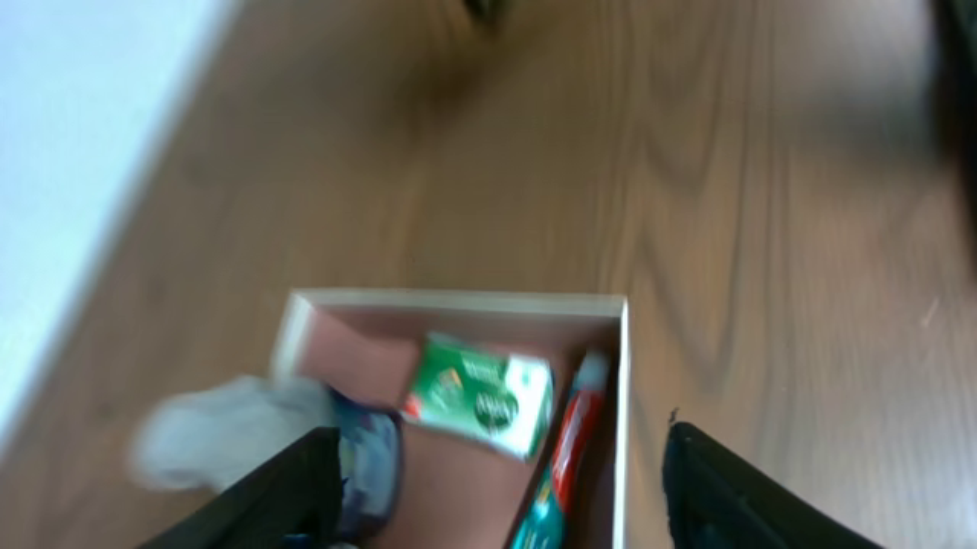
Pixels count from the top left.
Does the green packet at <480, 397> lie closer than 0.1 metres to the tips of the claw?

no

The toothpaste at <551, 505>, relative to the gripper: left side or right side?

right

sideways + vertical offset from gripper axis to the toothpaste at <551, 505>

0.03 metres right, 0.17 metres down

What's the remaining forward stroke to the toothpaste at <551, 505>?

approximately 0.12 metres

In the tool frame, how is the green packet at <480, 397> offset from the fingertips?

0.01 metres left, 0.13 metres down, 0.17 metres forward

